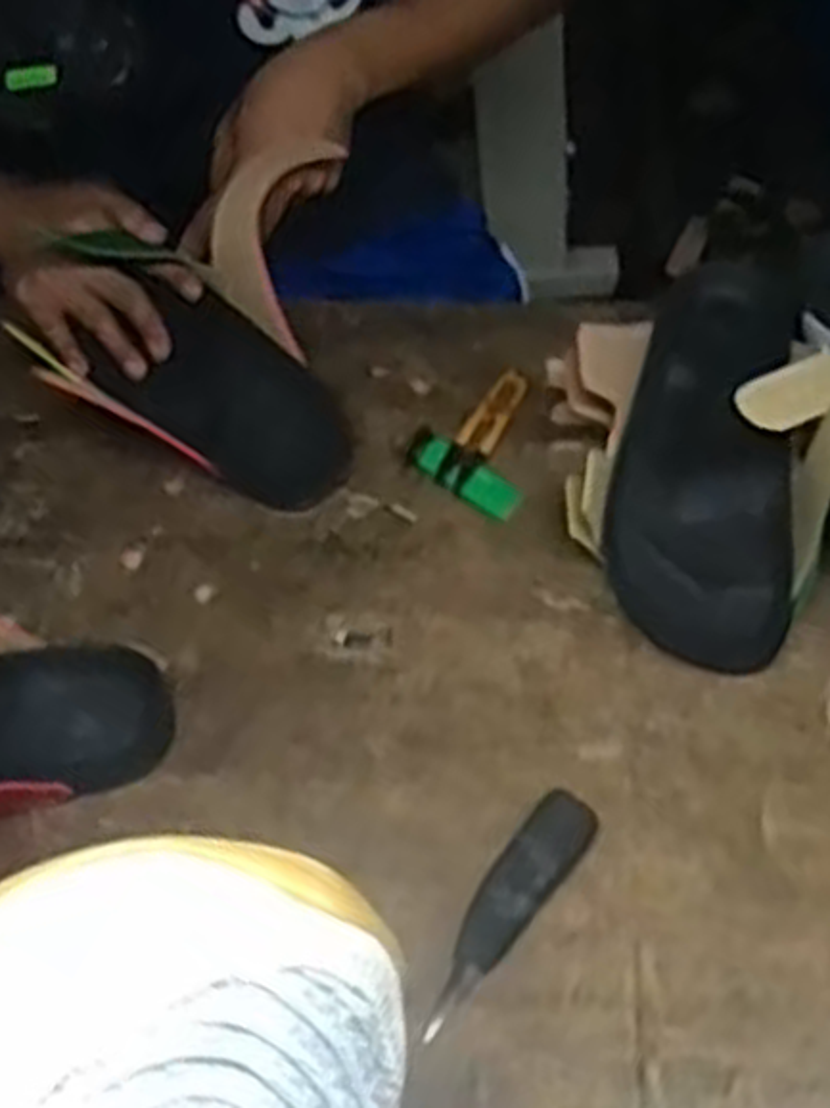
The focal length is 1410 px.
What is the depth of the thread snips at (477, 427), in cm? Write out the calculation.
Edges: (517, 370), (445, 485)
True span ≈ 8.1 cm
Apparent span = sqrt((517 - 445)^2 + (485 - 370)^2) = 136 px
Depth = focal length * true span / apparent span = 1410 * 8.1 / 136 = 84.0 cm
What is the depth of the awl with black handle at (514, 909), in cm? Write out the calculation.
Edges: (595, 813), (421, 1039)
True span ≈ 13.6 cm
Apparent span = sqrt((595 - 421)^2 + (1039 - 813)^2) = 285 px
Depth = focal length * true span / apparent span = 1410 * 13.6 / 285 = 67.3 cm
